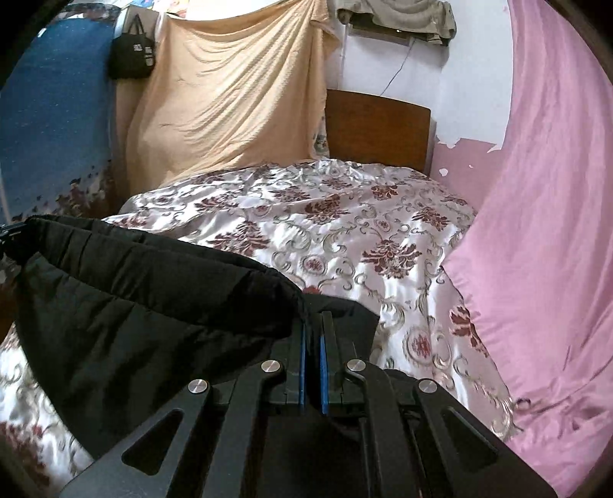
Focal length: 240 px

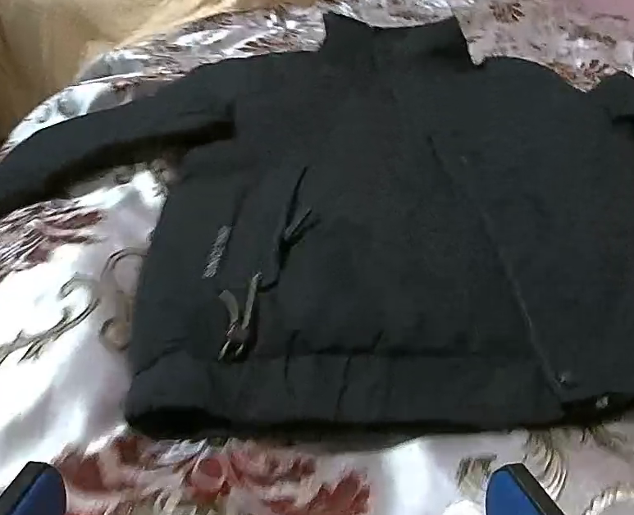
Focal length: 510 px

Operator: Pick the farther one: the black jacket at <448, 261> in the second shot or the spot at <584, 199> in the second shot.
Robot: That would be the spot at <584, 199> in the second shot.
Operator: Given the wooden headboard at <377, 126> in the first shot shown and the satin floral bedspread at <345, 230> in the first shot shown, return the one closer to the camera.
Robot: Going with the satin floral bedspread.
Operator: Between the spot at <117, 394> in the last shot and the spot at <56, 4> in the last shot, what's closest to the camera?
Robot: It's the spot at <117, 394> in the last shot.
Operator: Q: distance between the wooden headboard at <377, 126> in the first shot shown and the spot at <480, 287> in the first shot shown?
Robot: Just about 50.3 inches.
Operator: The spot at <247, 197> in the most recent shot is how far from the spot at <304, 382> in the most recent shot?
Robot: 8.0 inches
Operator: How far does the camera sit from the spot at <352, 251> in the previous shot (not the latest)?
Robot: Roughly 23.3 inches from the viewpoint.
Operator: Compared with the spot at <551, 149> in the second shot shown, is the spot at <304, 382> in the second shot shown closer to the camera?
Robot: yes
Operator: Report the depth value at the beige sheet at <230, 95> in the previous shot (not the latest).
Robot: Estimated at 40.3 inches.
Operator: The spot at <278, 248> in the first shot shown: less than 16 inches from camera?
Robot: no
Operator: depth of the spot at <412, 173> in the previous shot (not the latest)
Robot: Approximately 50.3 inches.
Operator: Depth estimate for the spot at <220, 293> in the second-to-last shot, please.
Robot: Depth: 5.7 inches.
